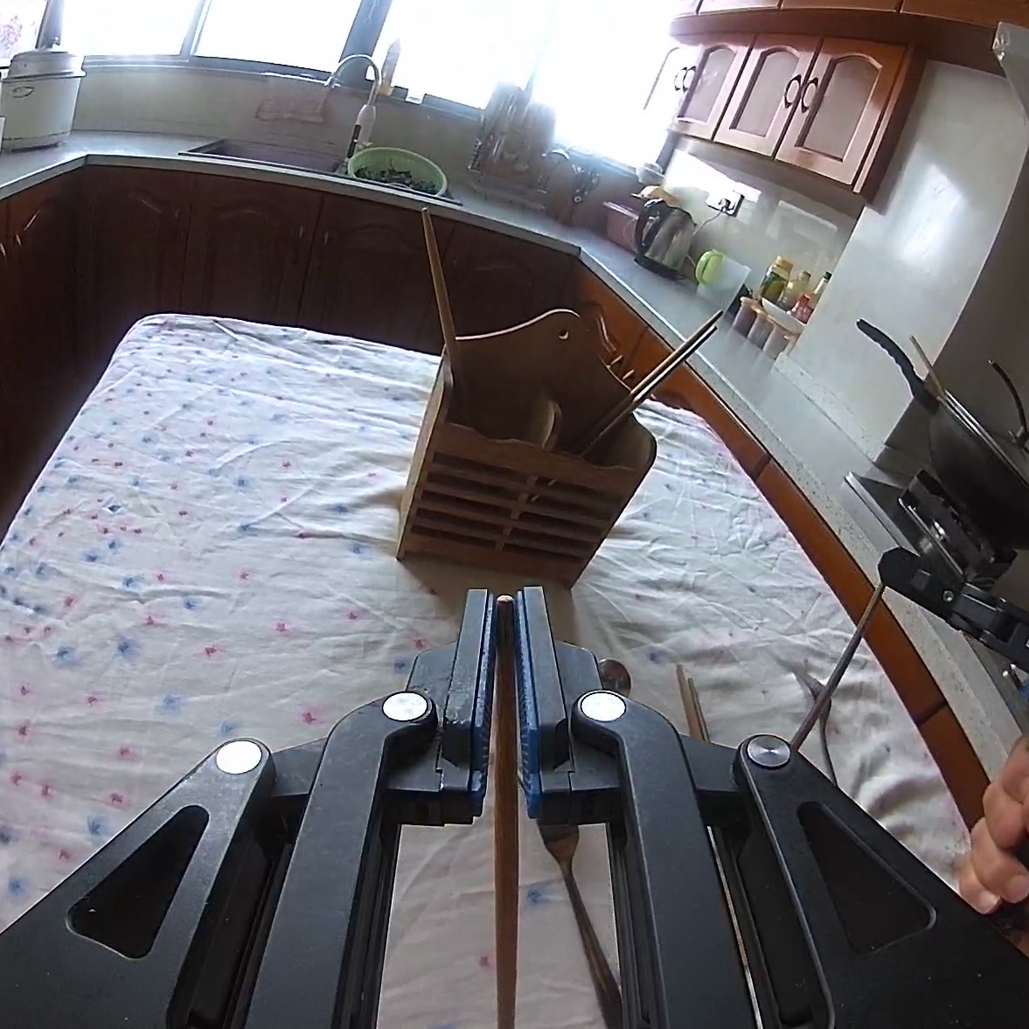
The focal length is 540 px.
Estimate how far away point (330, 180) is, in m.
1.169
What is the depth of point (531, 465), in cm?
33.8
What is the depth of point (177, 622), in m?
0.267
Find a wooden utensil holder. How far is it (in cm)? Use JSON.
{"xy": [488, 497], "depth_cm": 35.1}
